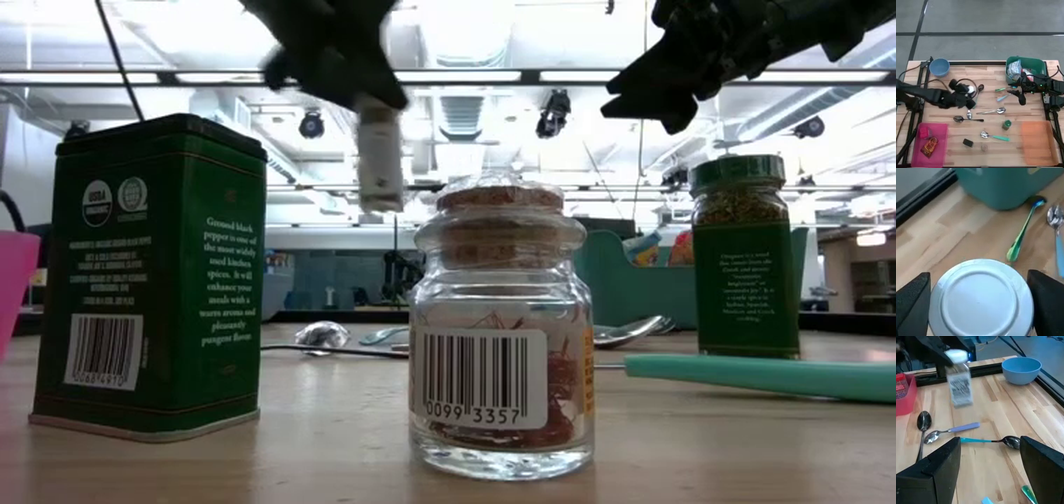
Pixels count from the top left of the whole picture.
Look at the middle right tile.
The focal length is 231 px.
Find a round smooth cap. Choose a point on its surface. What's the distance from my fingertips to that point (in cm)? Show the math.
Where the fingertips would meet: pixel (977, 281), depth ~ 11.0 cm
Round smooth cap: pixel (980, 304), depth ~ 9.1 cm
Forward = object depth - fingertip depth = 9.1 - 11.0 = -1.9 cm
Right of the fingertips ~ 0.0 cm
Down from the fingertips ~ 0.6 cm
Distance = sqrt(forward**2 + right**2 + down**2) = sqrt((-1.9)**2 + 0.0**2 + 0.6**2) = 2.0 cm
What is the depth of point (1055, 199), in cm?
44.5
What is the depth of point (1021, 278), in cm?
9.6
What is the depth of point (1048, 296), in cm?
8.2
